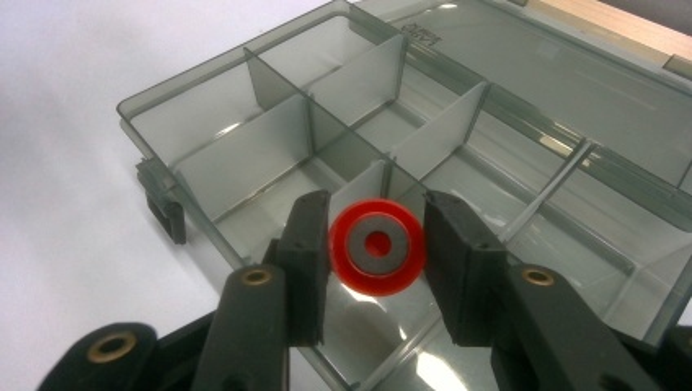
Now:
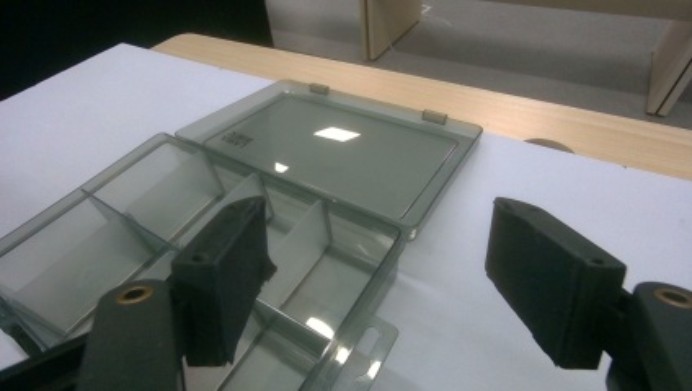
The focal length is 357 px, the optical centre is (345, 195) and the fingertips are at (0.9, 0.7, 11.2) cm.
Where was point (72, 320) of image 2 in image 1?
[219, 210]
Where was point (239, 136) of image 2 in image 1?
[422, 30]
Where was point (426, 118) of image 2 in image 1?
[670, 66]
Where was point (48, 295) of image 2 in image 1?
[207, 174]
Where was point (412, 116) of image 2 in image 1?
[644, 59]
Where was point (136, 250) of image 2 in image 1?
[300, 141]
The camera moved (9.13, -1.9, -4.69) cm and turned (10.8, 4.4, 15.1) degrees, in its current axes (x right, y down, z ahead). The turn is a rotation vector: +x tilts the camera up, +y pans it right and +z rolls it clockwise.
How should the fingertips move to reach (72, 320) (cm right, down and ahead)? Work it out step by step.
Match in image 1: (219, 210)
Lens distortion: small
Corrected for the turn = (219, 210) rotated by (-10.8, -4.4, -15.1) degrees = (200, 318)
Disparity in x = 200 - 72 = 128 px
Pixels from centre = 200 - 345 = -145 px
Depth = (focal length * move right - pixels from centre * move ahead) / disparity = (357 * 9.13 - (-145) * (-4.69)) / 128 = (3259.41 - 680.05) / 128 = 2579.36 / 128 = 20.2 cm
Right of the camera: about -15.7 cm
Down from the camera: about 7.1 cm
From the fingertips = (right, down, depth) - fingertips = (-15.7, 7.1, 20.2) - (0.9, 0.7, 11.2) = (-16.6, 6.4, 9.0) cm
Is that point where the fingertips would close? no
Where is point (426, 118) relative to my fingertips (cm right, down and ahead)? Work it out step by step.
Match in image 1: (670, 66)
Lens distortion: small
Corrected for the turn = (670, 66) rotated by (-10.8, -4.4, -15.1) degrees = (575, 76)
Disparity in x = 575 - 426 = 149 px
Pixels from centre = 575 - 345 = 230 px
Depth = (focal length * move right - pixels from centre * move ahead) / disparity = (357 * 9.13 - 230 * (-4.69)) / 149 = (3259.41 - (-1078.7)) / 149 = 4338.11 / 149 = 29.1 cm
Right of the camera: about 6.7 cm
Down from the camera: about -6.4 cm
From the fingertips = (right, down, depth) - fingertips = (6.7, -6.4, 29.1) - (0.9, 0.7, 11.2) = (5.8, -7.1, 17.9) cm
Is that point where the fingertips would close? no
